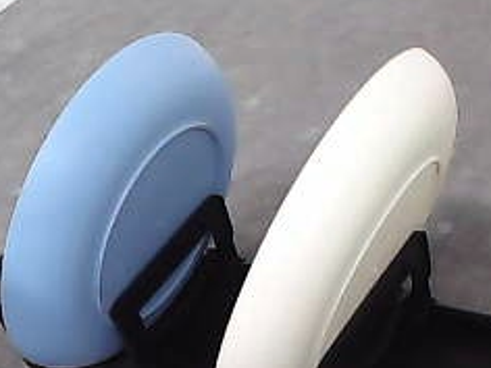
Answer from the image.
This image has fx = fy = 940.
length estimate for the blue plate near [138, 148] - 18.4cm
